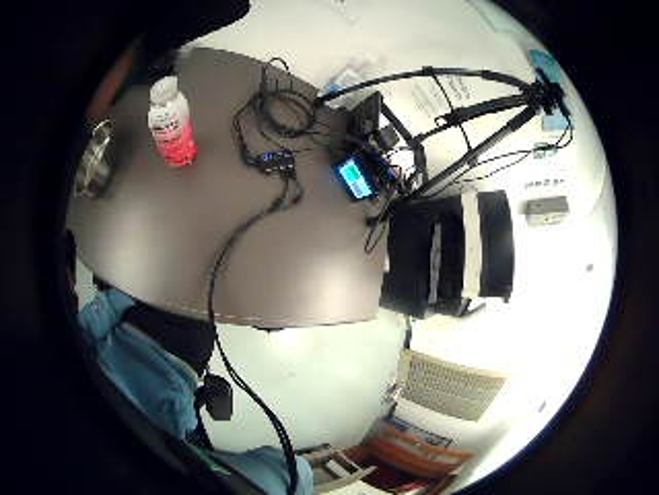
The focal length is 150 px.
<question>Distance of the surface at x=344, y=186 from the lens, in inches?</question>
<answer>about 18 inches</answer>
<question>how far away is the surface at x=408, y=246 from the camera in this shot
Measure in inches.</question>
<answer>about 31 inches</answer>
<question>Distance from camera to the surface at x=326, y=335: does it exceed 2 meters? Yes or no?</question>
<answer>no</answer>
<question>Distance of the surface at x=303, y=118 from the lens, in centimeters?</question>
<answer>about 38 centimeters</answer>
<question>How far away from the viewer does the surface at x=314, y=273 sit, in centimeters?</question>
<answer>about 38 centimeters</answer>
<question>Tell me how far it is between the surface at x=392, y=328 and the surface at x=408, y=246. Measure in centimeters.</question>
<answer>about 149 centimeters</answer>
